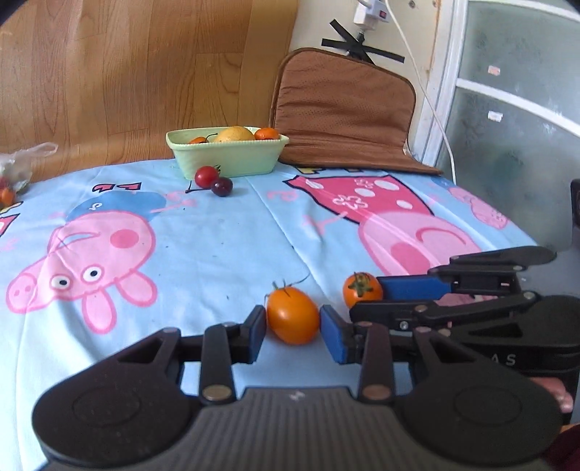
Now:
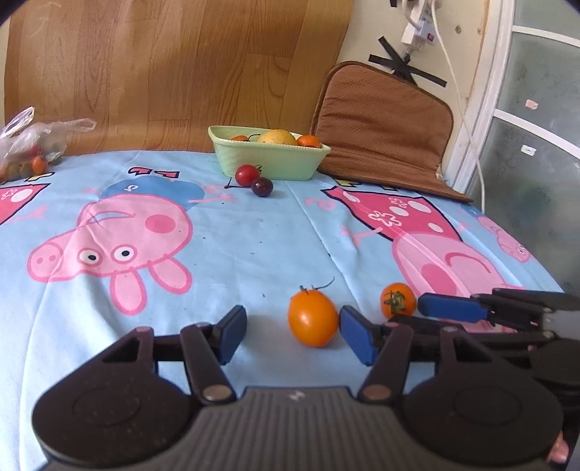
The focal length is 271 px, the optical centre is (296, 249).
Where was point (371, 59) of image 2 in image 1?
[323, 43]
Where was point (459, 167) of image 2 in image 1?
[426, 141]
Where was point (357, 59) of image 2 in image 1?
[309, 45]
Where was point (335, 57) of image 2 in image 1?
[287, 45]
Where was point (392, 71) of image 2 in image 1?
[347, 52]
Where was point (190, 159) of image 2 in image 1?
[151, 168]
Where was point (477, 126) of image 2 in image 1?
[440, 98]
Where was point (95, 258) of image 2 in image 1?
[66, 282]
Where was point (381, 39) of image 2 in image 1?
[333, 22]
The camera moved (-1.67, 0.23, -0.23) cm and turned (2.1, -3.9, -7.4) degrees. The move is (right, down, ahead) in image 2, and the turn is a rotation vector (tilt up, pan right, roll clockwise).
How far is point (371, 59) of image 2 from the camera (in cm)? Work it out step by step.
Match in image 1: (323, 43)
Lens distortion: too large to triangulate
Depth by eye ~ 46.1 cm
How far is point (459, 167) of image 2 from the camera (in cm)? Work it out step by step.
Match in image 1: (426, 141)
Lens distortion: too large to triangulate
Depth by eye ~ 63.4 cm
